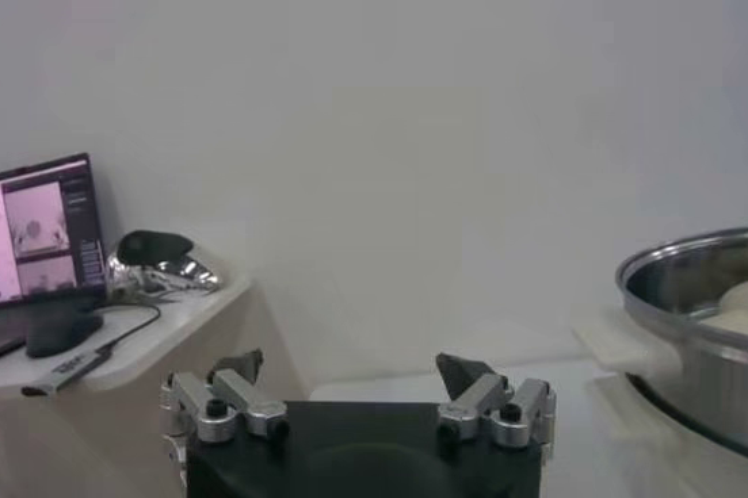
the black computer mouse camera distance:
52 cm
